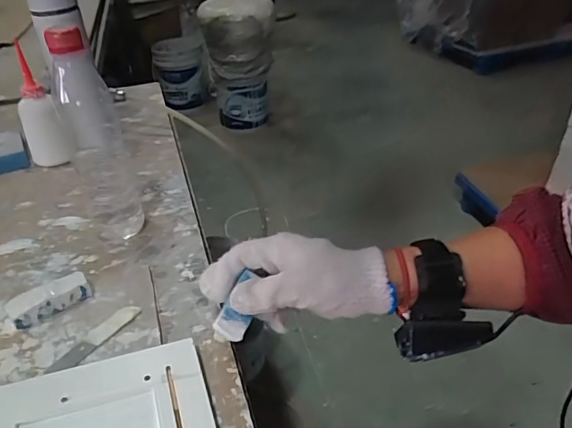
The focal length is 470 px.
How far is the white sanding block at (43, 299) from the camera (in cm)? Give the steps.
Edge pixels: (9, 318), (87, 279)
True span: about 8.2 cm
Span in pixels = sqrt((87 - 9)^2 + (318 - 279)^2) = 87 px
Depth = focal length * true span / span in pixels = 470 * 8.2 / 87 = 44.3 cm
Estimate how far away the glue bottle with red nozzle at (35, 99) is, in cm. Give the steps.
Edge pixels: (14, 39), (57, 166)
True span: about 18.2 cm
Span in pixels = sqrt((57 - 14)^2 + (166 - 39)^2) = 134 px
Depth = focal length * true span / span in pixels = 470 * 18.2 / 134 = 63.8 cm
